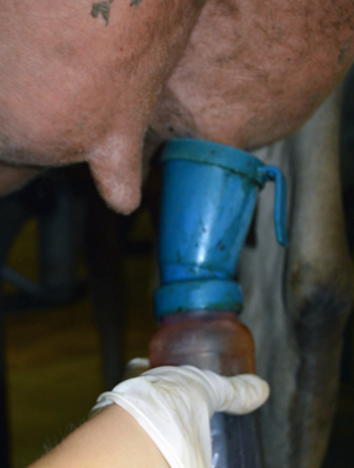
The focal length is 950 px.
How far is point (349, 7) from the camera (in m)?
0.58
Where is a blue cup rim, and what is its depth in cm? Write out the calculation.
Location: (214, 157)
Endpoints: (165, 145), (264, 166)
Size in the image = √((264 − 165)² + (166 − 145)²) = 101 px
Real size ≈ 6.5 cm
Distance = focal length × real size / size in the image = 950 × 6.5 / 101 = 61.1 cm
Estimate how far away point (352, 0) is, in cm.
58.2
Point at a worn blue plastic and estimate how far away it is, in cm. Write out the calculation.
Location: (209, 222)
Endpoints: (186, 310), (226, 146)
Size in the image = √((226 − 186)² + (310 − 146)²) = 169 px
Real size ≈ 10.9 cm
Distance = focal length × real size / size in the image = 950 × 10.9 / 169 = 61.3 cm
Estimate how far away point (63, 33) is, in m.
0.49
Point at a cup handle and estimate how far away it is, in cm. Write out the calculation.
Location: (277, 200)
Endpoints: (271, 166), (285, 246)
Size in the image = √((285 − 271)² + (246 − 166)²) = 81 px
Real size ≈ 5.7 cm
Distance = focal length × real size / size in the image = 950 × 5.7 / 81 = 66.9 cm
